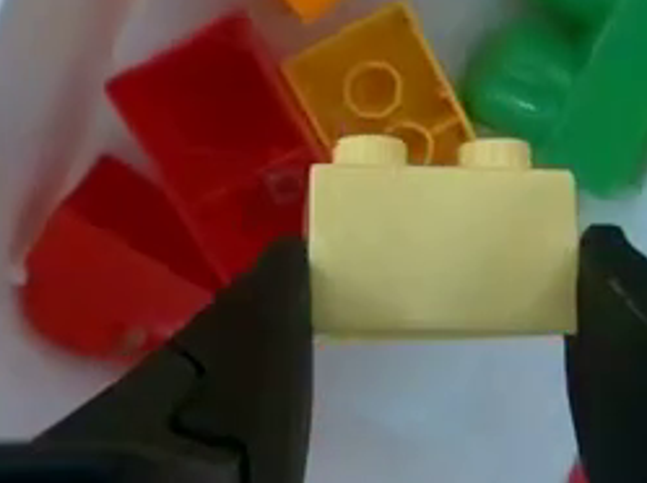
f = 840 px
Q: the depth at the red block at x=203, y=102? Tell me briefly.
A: The estimated depth of the red block at x=203, y=102 from the camera is 17.6 centimeters.
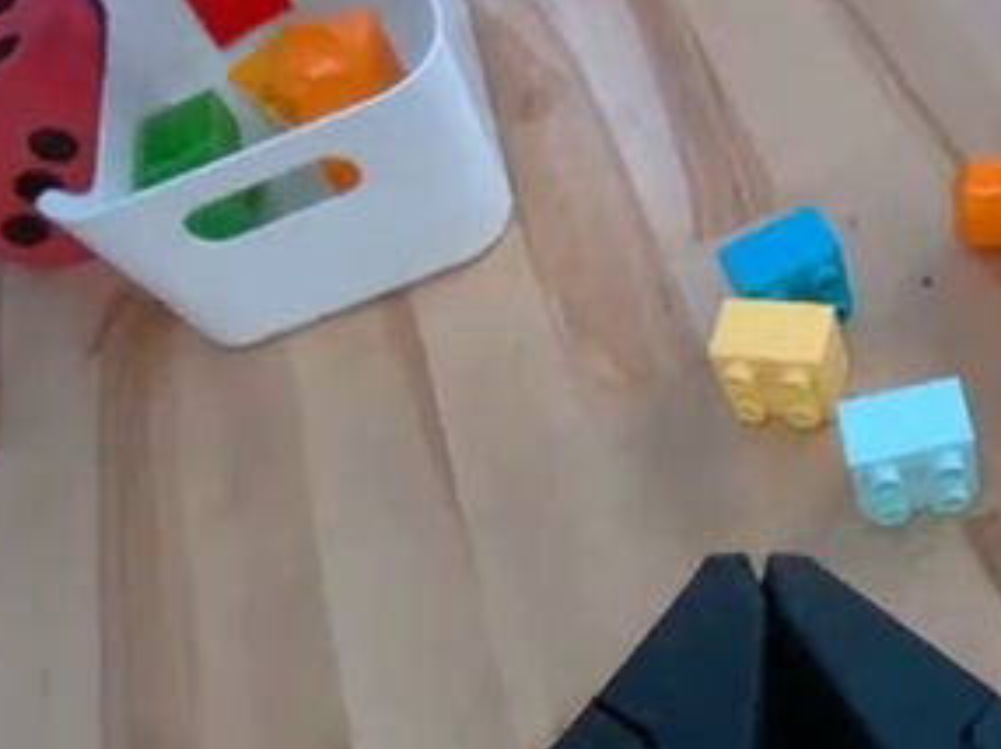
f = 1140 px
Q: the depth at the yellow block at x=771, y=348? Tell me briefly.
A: The estimated depth of the yellow block at x=771, y=348 from the camera is 31.0 centimeters.
